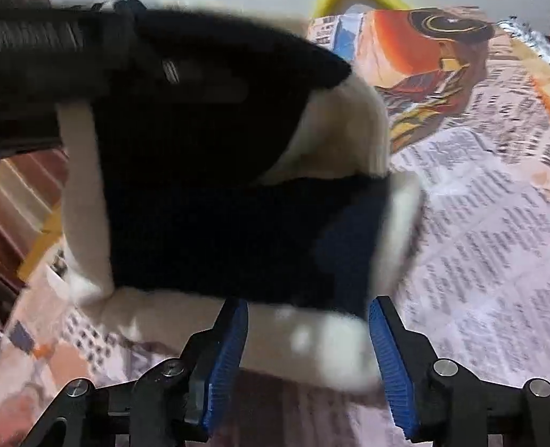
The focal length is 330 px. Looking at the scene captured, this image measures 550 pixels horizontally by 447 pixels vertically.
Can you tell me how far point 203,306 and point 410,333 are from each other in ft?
0.343

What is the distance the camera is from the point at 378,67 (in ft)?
1.406

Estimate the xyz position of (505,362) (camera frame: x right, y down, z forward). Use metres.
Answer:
(0.095, 0.059, 0.104)

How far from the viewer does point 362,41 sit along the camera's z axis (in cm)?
48.2

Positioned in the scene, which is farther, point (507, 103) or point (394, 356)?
point (507, 103)

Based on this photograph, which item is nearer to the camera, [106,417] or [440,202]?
[106,417]

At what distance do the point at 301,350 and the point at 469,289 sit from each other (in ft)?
0.275

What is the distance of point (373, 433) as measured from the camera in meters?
0.128

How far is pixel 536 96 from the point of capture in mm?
207

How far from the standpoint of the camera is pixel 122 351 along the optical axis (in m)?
0.229

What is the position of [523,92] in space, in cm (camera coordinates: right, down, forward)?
(22.0, -12.0, 21.8)

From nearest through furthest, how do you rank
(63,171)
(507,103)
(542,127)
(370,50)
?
(542,127) → (507,103) → (370,50) → (63,171)

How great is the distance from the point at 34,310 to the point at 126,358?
313 mm

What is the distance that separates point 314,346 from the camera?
0.131 m

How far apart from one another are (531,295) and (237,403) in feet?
0.548

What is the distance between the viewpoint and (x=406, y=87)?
354mm

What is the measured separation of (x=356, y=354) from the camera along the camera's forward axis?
0.406 ft
